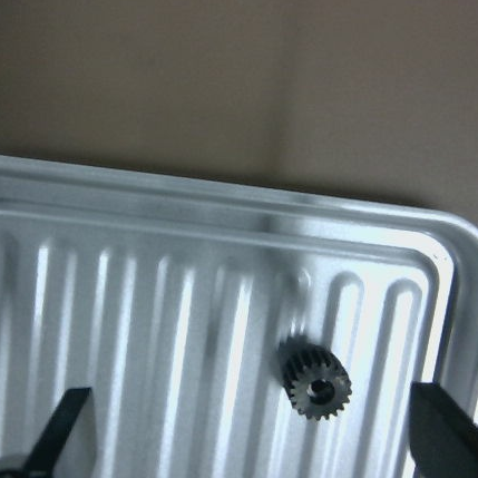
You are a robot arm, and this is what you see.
Tell me the gap between the fingertips and the tray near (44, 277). Measure in centimeters. -> 8.0
